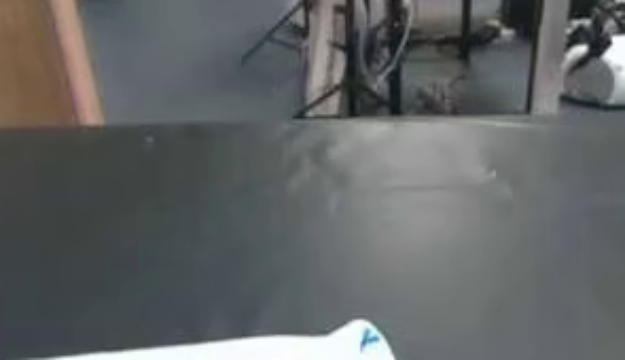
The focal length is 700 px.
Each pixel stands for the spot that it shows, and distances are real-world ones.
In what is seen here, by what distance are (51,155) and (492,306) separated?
1.249ft

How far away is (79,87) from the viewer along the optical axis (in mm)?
1777

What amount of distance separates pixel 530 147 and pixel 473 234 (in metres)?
0.143

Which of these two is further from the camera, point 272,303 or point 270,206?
point 270,206

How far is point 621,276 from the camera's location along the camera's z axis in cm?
39.0

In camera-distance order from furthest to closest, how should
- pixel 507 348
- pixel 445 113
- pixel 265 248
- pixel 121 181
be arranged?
1. pixel 445 113
2. pixel 121 181
3. pixel 265 248
4. pixel 507 348

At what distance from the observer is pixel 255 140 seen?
58.3 cm

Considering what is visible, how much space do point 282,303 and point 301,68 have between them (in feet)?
10.061

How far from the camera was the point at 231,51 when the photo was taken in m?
3.692

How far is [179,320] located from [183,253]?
2.67 inches

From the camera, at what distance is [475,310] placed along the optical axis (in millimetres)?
373

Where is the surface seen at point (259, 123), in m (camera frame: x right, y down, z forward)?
(-0.044, -0.048, 0.614)

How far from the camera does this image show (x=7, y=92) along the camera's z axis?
1992 mm

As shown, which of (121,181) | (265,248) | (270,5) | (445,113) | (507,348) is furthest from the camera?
(270,5)

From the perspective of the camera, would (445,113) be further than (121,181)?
Yes

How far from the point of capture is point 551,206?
18.35 inches

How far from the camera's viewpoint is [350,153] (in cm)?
55.4

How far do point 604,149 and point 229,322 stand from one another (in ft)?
1.105

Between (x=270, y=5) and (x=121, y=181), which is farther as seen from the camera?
(x=270, y=5)

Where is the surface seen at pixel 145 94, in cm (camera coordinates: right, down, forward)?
(-73.5, -37.6, 321.6)

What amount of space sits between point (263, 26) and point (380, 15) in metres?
1.844

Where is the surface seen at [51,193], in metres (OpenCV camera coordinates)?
(-0.186, 0.011, 0.523)

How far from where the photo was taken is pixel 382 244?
1.429ft
